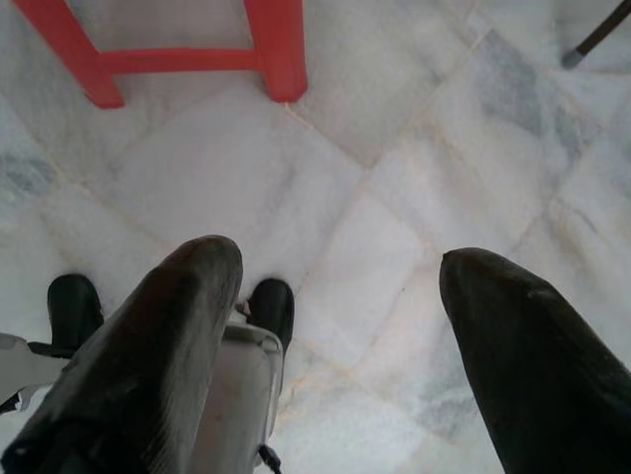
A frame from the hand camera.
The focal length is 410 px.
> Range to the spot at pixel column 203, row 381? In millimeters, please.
~78 millimeters.
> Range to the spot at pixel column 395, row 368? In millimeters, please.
~652 millimeters.
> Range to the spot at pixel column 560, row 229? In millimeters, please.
~680 millimeters.
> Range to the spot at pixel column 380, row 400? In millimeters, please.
~650 millimeters.
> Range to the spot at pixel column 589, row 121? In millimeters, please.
~686 millimeters.
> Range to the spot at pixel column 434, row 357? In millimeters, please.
~656 millimeters.
